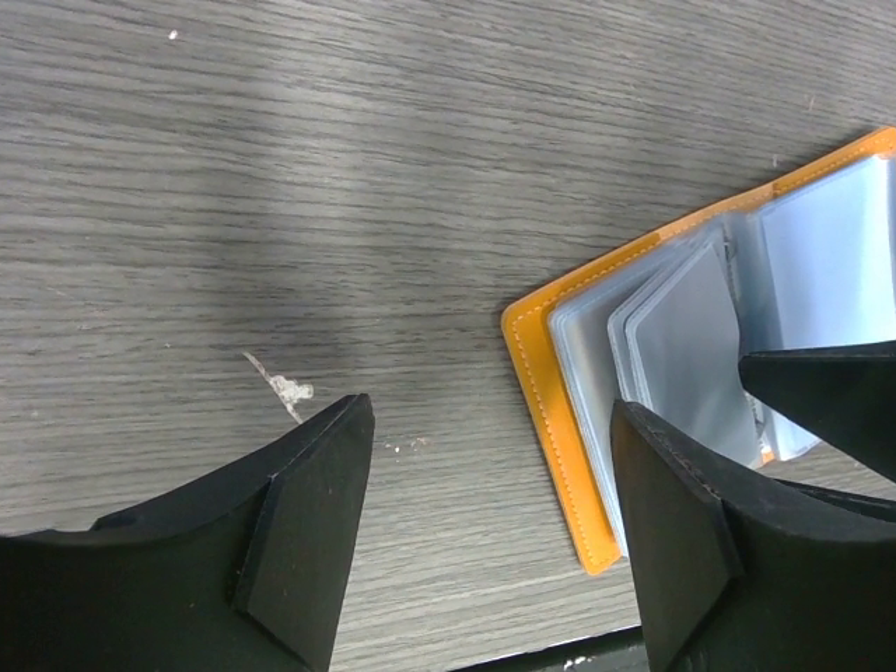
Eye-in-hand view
What vertical direction in the picture is the card holder located at (790, 244) from the white scuff located at (291, 391), up or down?
Answer:
Up
If the camera stays put, does the card holder located at (790, 244) need to go right or left to end up horizontally centred?
Answer:
Left
Getting the card holder located at (790, 244) to the white scuff located at (291, 391) means moving it which way on screen, right or left?
Answer:
Left
